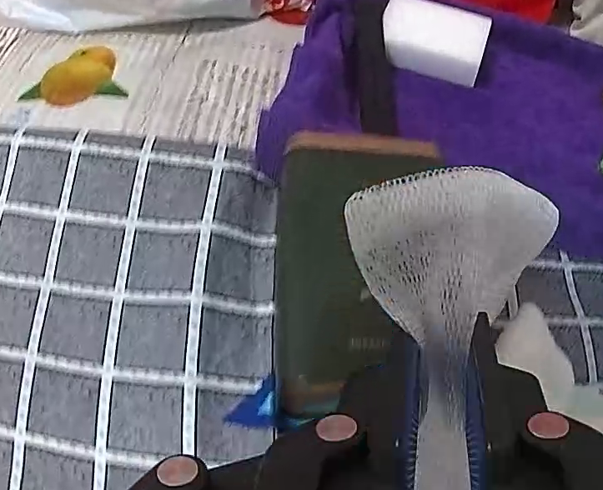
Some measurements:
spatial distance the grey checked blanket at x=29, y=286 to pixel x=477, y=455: 24cm
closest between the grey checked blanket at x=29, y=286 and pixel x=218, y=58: the grey checked blanket at x=29, y=286
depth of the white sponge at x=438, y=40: 33cm
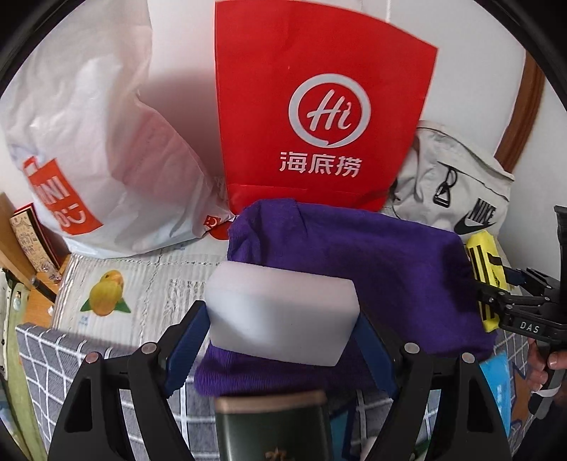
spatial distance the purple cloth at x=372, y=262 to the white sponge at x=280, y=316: 20cm
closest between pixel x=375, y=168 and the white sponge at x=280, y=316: the white sponge at x=280, y=316
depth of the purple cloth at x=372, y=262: 26cm
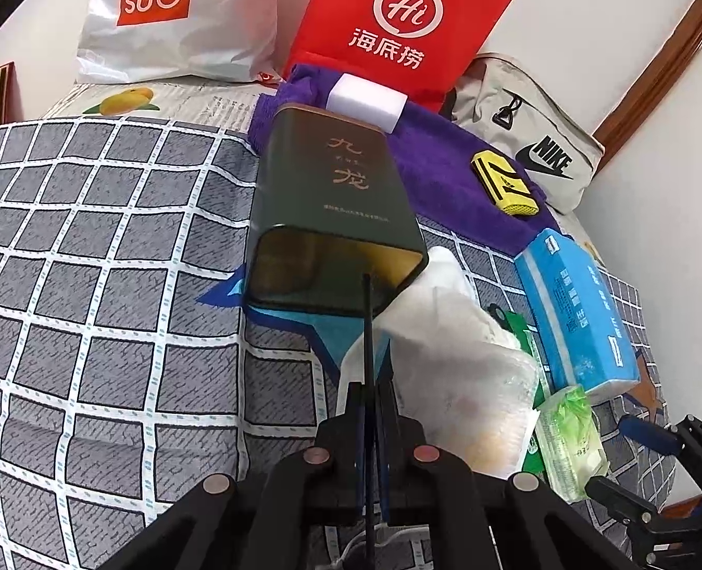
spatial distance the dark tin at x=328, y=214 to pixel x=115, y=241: 13cm
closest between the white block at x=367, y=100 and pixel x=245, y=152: pixel x=245, y=152
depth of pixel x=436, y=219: 27cm
